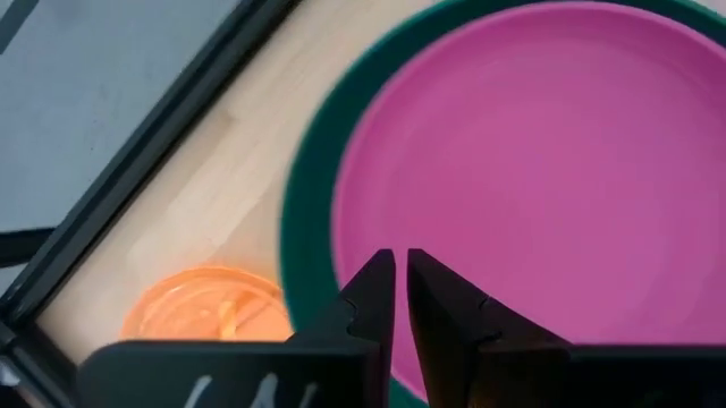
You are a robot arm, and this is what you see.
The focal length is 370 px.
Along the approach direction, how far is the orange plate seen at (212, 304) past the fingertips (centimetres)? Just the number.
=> 10.8
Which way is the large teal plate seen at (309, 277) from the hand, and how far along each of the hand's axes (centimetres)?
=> left: 4.0 / down: 4.5 / forward: 7.2
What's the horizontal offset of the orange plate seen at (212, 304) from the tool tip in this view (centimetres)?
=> left: 11.2
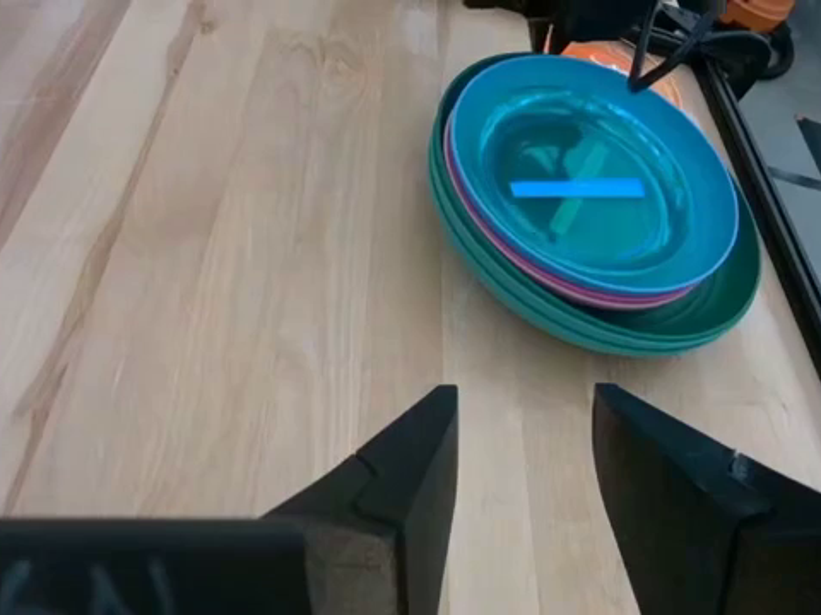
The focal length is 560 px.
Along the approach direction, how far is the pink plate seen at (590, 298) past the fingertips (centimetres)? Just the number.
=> 20.0
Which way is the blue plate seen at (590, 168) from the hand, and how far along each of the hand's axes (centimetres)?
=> right: 7.1 / up: 1.4 / forward: 29.4
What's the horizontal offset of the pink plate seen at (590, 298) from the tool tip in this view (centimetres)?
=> right: 5.7
